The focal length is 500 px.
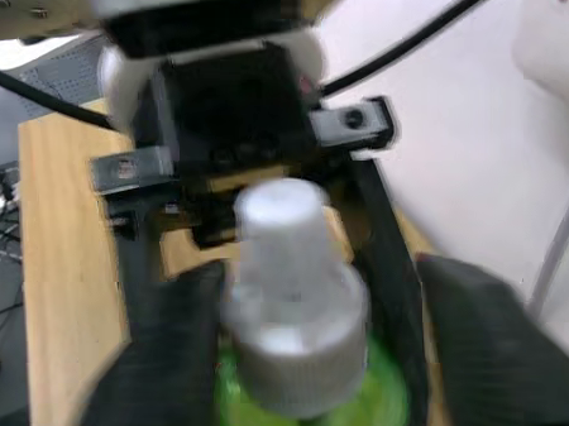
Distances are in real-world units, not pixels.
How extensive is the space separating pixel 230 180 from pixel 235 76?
0.084 ft

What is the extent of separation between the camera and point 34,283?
391 millimetres

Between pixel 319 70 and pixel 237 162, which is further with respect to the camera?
pixel 319 70

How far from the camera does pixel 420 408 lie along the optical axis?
0.347 feet

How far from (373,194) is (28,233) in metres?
0.390

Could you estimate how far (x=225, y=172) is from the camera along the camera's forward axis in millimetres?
116

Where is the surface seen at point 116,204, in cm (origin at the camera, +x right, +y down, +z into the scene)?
(-4.2, -0.2, 12.3)

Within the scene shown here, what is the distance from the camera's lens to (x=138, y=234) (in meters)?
0.124

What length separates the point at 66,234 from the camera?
1.406 ft

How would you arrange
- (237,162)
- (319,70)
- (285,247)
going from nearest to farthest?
1. (285,247)
2. (237,162)
3. (319,70)

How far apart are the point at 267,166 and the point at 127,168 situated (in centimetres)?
3.5

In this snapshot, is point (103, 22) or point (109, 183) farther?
point (109, 183)

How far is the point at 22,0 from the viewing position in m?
0.166

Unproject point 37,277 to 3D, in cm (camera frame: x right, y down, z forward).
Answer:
(-20.0, 5.2, 39.5)

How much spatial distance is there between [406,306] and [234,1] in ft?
0.256

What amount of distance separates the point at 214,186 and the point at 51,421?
0.268m

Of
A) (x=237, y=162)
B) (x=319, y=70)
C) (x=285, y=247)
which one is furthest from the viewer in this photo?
(x=319, y=70)

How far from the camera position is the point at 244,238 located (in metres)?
0.083

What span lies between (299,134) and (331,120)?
0.049 ft

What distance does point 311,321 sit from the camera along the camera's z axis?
0.085 m

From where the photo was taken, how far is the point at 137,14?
79 mm

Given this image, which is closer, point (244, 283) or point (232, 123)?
point (244, 283)

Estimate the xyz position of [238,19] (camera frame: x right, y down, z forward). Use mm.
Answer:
(-9, -36, 92)
